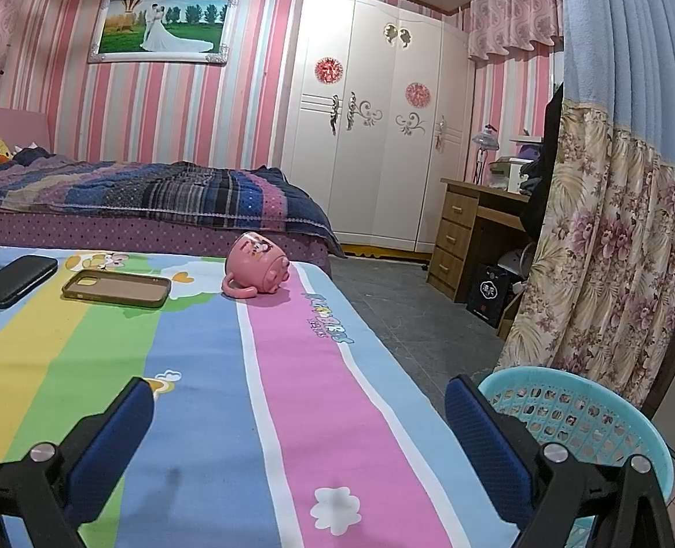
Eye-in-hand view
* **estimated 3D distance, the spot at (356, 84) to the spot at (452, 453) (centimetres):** 270
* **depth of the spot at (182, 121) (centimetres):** 269
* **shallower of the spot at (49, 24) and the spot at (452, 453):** spot at (452, 453)
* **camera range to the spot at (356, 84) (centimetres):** 245
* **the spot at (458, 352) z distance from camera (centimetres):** 153
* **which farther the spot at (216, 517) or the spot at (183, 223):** spot at (183, 223)
